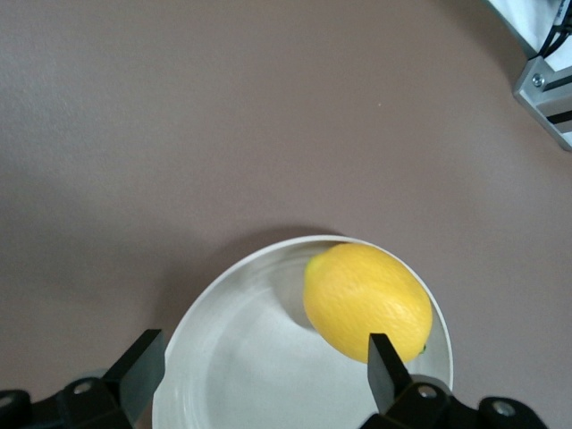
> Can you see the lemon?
Yes.
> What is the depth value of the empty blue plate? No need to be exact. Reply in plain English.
This photo doesn't show any empty blue plate.
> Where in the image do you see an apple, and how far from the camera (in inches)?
I can't answer that: there isn't an apple in the photo.
